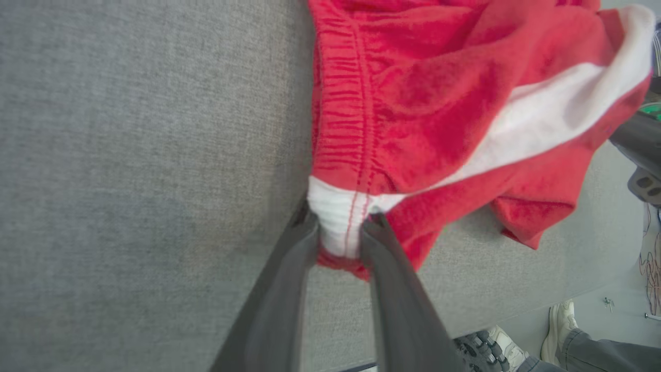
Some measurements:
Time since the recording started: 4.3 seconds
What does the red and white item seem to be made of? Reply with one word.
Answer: Fabric
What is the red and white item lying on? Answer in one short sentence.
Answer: The red and white item is lying on a grey surface.
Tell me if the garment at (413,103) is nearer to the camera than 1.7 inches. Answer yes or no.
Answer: No
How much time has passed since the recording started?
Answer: 4.3 seconds
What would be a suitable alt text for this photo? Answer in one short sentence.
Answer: A gripper reaches toward a red and white garment on a grey surface.
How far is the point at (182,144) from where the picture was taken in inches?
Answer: Roughly 3.6 inches
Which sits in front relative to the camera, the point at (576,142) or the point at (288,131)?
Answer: The point at (288,131)
